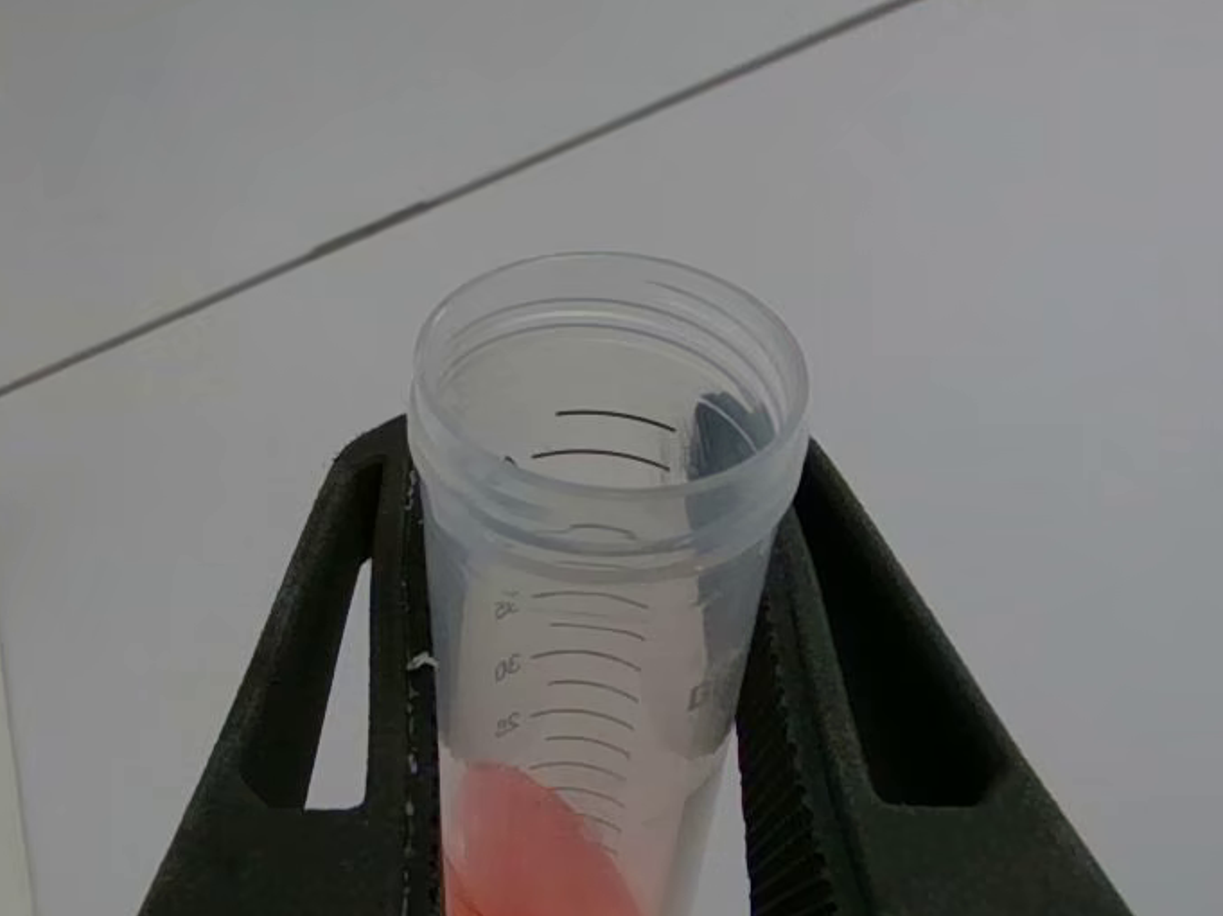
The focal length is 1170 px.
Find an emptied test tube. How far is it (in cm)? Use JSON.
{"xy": [545, 518], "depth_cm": 9.4}
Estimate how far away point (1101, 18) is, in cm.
34.3
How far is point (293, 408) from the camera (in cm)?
40.6
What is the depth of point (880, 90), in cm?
36.2
